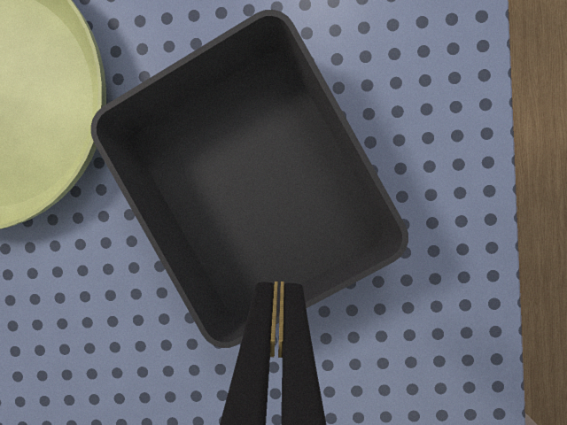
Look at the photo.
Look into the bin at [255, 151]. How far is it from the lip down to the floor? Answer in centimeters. 4.3
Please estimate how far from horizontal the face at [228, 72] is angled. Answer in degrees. 89
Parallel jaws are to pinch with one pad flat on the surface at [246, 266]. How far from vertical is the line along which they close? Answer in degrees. 0
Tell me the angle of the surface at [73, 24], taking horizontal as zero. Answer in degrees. 28
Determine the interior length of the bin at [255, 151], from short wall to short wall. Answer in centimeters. 14.5
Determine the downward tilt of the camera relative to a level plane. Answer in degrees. 86
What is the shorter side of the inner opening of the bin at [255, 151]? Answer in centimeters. 12.0
